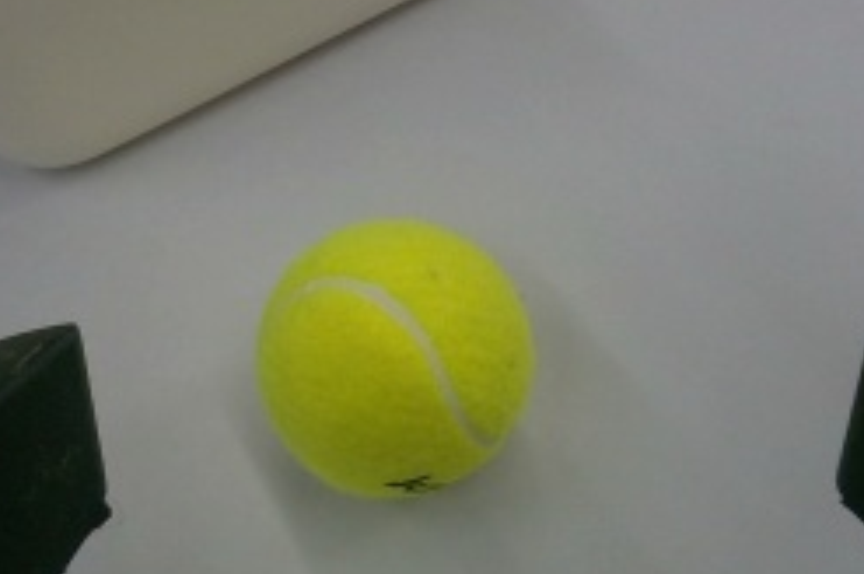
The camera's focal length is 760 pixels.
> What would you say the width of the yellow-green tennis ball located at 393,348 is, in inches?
2.4 inches
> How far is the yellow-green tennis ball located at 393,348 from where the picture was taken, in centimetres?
15.6 centimetres
